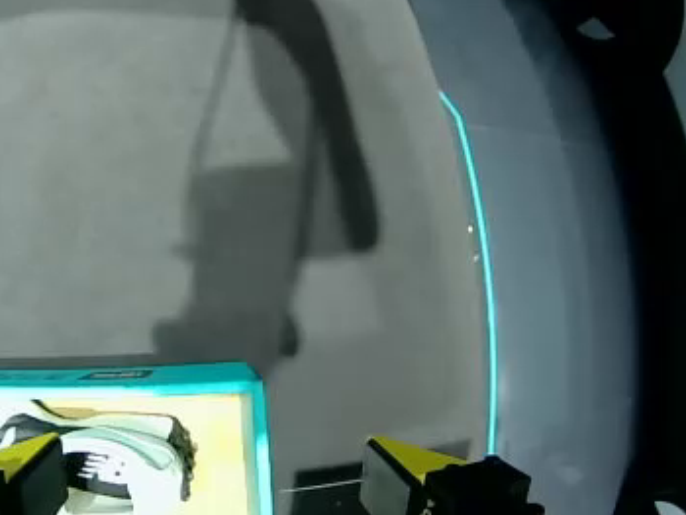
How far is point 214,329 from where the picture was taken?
37.9 centimetres

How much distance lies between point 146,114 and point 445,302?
0.388m

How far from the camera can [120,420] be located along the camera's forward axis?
1.009 feet

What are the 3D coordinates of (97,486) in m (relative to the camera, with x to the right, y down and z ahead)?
(-0.205, 0.202, 0.274)

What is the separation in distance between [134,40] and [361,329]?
42.1cm

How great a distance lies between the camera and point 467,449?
1.474 feet

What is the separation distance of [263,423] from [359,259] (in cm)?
22.5

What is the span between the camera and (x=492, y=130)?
5.139 ft

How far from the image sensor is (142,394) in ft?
0.739

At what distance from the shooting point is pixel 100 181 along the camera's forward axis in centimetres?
36.4

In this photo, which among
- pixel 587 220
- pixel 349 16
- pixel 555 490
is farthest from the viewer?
pixel 587 220

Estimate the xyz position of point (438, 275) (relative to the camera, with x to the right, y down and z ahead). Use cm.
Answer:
(10.9, 1.8, 46.4)

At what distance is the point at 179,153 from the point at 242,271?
0.456 ft

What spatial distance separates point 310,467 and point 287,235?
9.40 inches

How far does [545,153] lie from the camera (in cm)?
164.4

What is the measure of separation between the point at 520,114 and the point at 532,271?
2.220 feet

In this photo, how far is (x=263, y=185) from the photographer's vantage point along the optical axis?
0.416 m

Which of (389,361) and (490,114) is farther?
(490,114)

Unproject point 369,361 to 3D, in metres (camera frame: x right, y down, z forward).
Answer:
(0.030, 0.106, 0.423)

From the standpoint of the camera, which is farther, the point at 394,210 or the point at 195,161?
the point at 394,210

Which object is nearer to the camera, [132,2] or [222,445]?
[222,445]

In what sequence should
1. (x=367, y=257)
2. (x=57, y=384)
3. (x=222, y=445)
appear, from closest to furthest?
(x=57, y=384), (x=222, y=445), (x=367, y=257)

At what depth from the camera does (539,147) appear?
5.377 feet
